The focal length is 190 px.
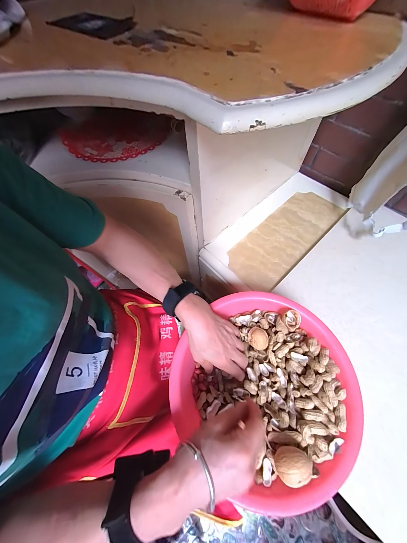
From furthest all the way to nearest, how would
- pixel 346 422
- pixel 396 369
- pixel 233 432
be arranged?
pixel 396 369, pixel 346 422, pixel 233 432

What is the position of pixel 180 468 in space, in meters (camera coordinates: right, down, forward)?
(-0.023, 0.196, 0.187)

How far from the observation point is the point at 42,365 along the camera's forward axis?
181 mm

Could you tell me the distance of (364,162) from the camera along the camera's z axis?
1.664 feet

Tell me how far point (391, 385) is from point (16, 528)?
1.761 feet

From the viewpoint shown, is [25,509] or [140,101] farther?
[140,101]

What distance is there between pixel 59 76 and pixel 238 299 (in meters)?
0.41

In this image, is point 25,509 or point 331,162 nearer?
point 25,509

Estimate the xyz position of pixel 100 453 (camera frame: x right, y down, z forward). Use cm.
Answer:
(-14.7, 26.0, 26.9)

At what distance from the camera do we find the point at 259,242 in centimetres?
50.3

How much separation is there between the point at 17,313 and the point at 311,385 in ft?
1.19

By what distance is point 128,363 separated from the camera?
0.959ft

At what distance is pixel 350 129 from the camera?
0.48 m

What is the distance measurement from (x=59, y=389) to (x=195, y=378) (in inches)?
7.47

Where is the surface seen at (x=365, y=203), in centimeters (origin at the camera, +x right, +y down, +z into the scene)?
(38.2, -16.0, 44.4)

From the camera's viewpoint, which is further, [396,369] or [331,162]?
[331,162]

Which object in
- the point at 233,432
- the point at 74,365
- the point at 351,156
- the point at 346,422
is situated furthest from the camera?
the point at 351,156

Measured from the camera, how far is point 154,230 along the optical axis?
0.50 m

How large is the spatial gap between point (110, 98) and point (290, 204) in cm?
49.2

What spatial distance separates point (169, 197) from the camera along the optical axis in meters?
0.38

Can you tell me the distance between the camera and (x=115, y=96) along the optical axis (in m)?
0.25

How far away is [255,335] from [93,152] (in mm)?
503

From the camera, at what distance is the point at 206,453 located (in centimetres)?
19.0
